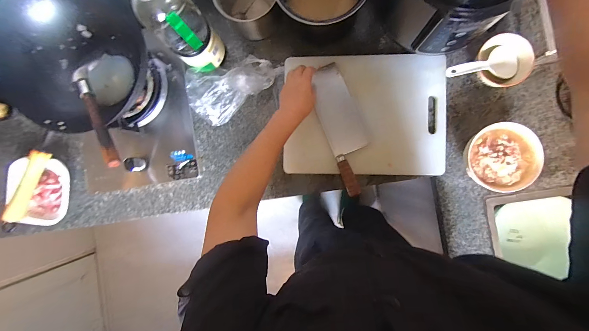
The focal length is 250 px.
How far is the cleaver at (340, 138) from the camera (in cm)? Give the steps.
Opposite edges: (314, 73), (360, 192)
Physical size ≈ 32.1 cm
Apparent size = √((360 − 314)² + (192 − 73)²) = 128 px
Distance from the camera = focal length × physical size / apparent size = 250 × 32.1 / 128 = 62.7 cm
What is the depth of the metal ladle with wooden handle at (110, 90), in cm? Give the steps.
Opposite edges: (81, 65), (120, 163)
Physical size ≈ 23.9 cm
Apparent size = √((120 − 81)² + (163 − 65)²) = 105 px
Distance from the camera = focal length × physical size / apparent size = 250 × 23.9 / 105 = 56.9 cm
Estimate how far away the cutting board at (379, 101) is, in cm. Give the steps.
Opposite edges: (284, 147), (446, 147)
Physical size ≈ 40.4 cm
Apparent size = 446 − 284 = 162 px
Distance from the camera = focal length × physical size / apparent size = 250 × 40.4 / 162 = 62.3 cm
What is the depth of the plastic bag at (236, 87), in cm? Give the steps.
Opposite edges: (186, 92), (282, 71)
Physical size ≈ 24.6 cm
Apparent size = √((282 − 186)² + (92 − 71)²) = 98 px
Distance from the camera = focal length × physical size / apparent size = 250 × 24.6 / 98 = 62.8 cm
